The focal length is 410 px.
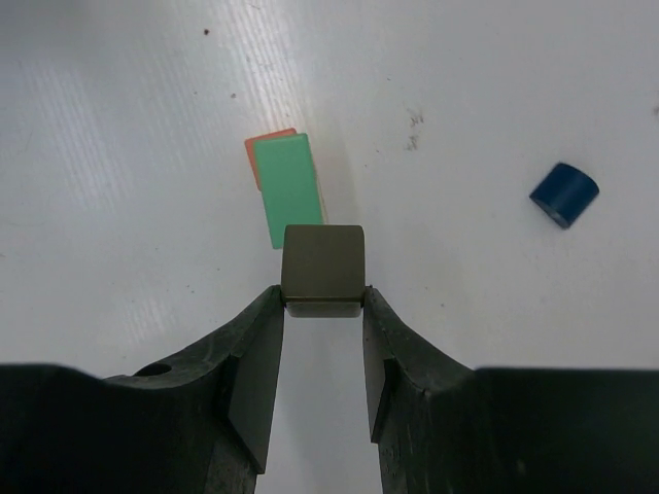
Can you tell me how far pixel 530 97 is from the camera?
0.856 feet

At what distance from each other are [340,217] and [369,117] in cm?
6.6

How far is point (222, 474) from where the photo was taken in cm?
7.5

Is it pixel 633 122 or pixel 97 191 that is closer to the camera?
pixel 97 191

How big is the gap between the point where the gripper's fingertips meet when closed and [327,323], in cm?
13.6

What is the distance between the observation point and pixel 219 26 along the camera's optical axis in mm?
237

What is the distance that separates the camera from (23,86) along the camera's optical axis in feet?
0.77

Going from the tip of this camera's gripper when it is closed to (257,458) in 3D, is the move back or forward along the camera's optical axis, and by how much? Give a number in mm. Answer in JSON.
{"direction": "back", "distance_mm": 49}

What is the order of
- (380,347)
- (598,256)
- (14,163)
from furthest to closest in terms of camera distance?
1. (598,256)
2. (14,163)
3. (380,347)

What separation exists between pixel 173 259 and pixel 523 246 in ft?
0.78

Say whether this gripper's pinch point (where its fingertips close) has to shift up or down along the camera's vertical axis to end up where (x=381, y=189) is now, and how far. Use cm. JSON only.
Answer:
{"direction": "up", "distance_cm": 5.4}

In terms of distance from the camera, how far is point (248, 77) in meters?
0.24

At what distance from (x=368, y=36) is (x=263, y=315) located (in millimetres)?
203

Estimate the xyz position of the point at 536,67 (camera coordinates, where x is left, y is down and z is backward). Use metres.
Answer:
(-0.128, -0.114, -0.257)

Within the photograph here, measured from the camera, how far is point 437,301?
0.931ft

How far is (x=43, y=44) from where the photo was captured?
0.23 metres

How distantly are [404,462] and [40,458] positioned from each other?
52mm

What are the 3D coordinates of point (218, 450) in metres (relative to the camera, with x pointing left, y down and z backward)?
(0.021, 0.036, -0.069)

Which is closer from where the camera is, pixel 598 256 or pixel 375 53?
pixel 375 53

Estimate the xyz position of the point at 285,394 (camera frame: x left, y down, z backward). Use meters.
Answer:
(0.038, 0.108, -0.288)

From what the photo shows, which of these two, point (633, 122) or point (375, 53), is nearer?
point (375, 53)

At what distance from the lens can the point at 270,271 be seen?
0.27 meters

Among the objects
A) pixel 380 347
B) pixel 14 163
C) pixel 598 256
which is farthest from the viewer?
pixel 598 256

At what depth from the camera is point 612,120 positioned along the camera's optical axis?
0.27 metres

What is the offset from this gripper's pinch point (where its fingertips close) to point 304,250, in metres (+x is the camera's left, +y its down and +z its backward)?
(0.006, -0.017, 0.006)

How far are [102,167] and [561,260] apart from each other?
31.3cm

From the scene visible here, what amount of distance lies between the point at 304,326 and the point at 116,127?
17.3 cm
